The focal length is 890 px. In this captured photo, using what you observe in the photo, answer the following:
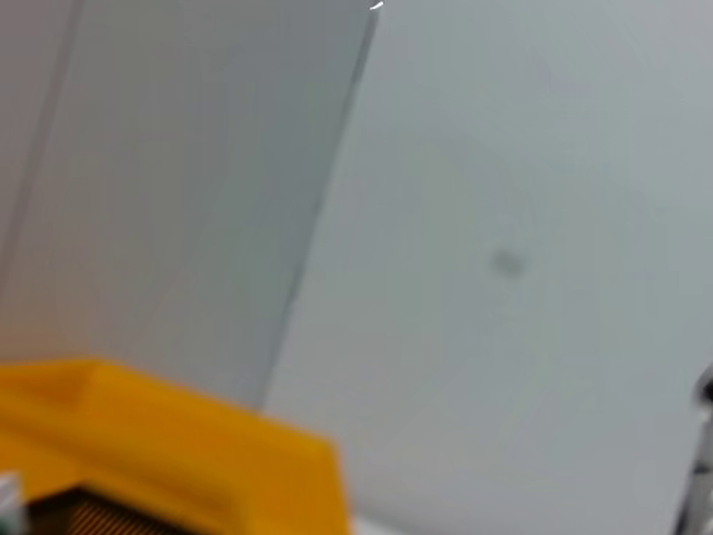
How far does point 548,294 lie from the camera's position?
35.08 inches

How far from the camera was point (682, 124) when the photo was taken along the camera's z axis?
85.9 centimetres

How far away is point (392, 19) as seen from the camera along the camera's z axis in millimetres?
965

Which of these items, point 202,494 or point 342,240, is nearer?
point 202,494

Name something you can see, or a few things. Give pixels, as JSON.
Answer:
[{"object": "trash can", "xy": [153, 470]}]

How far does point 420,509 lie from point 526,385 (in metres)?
0.166

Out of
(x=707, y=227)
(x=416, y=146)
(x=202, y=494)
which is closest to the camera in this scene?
(x=202, y=494)

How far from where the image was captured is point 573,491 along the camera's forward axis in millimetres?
865

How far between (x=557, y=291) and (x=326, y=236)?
25.5 centimetres

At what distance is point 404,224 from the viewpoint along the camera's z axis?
3.111ft

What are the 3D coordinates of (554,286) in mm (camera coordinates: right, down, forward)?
(196, 19, 890)

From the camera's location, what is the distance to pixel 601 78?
887mm

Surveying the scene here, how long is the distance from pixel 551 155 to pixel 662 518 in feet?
1.183

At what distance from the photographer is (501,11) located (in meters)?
0.927

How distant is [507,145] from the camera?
0.916 m

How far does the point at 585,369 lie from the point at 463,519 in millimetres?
192

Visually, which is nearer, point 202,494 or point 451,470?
point 202,494

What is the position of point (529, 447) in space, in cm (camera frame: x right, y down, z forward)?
(17.0, 17.6, 88.4)
